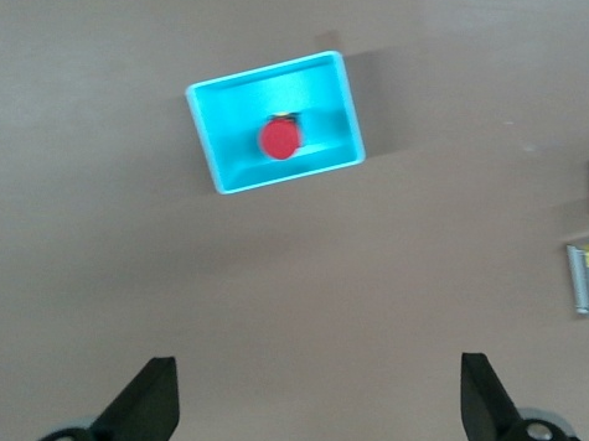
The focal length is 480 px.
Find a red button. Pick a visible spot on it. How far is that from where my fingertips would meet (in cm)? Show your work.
Where the fingertips would meet: at (322, 366), depth ≈ 16.4 cm
Red button: at (280, 136), depth ≈ 44.5 cm
Forward = object depth - fingertip depth = 44.5 - 16.4 = 28.1 cm
Right of the fingertips ≈ -5.6 cm
Down from the fingertips ≈ -10.7 cm
Distance = √(forward² + right² + down²) = √(28.1² + (-5.6)² + (-10.7)²) = 30.6 cm
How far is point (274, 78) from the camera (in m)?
0.506
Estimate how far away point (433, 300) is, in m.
0.572
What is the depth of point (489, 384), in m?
0.127
